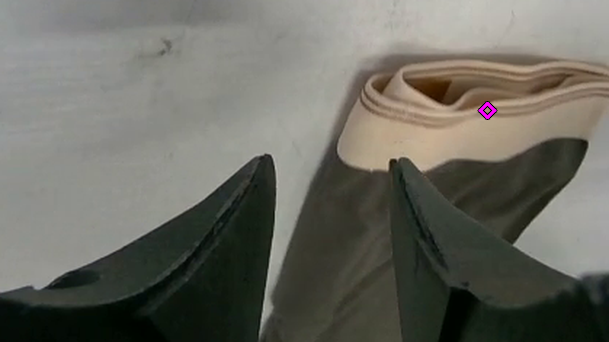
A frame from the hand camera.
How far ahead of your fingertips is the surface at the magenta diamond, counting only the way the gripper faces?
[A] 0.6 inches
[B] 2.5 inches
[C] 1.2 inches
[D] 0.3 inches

B

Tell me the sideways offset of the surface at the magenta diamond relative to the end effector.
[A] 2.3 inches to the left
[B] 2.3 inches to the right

B

